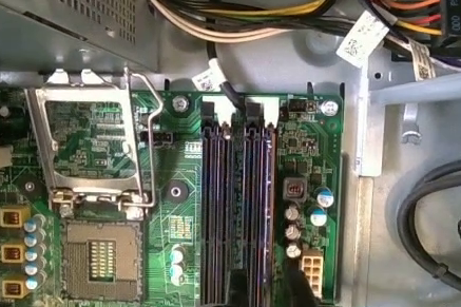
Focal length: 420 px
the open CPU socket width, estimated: 3.9 cm
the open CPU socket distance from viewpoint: 21.2 cm
